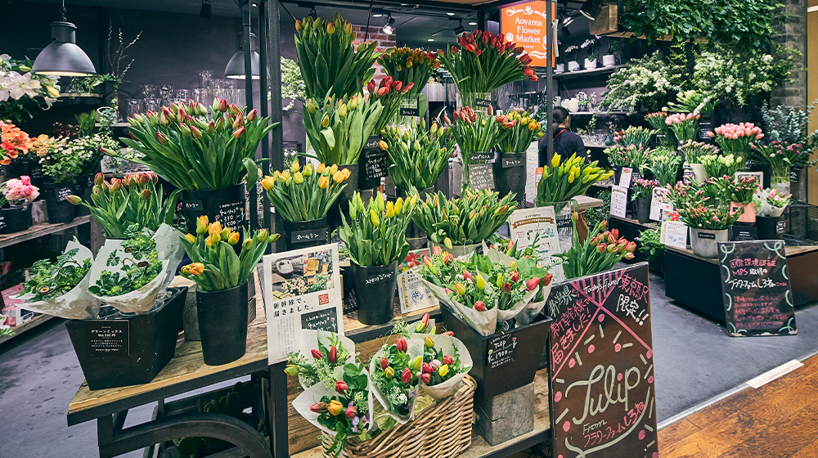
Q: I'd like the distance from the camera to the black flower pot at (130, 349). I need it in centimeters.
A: 151.5 centimeters
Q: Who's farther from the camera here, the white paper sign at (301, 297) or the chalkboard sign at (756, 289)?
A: the chalkboard sign
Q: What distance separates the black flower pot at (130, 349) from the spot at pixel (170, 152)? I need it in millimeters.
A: 551 millimeters
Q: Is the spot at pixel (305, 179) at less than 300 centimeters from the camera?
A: yes
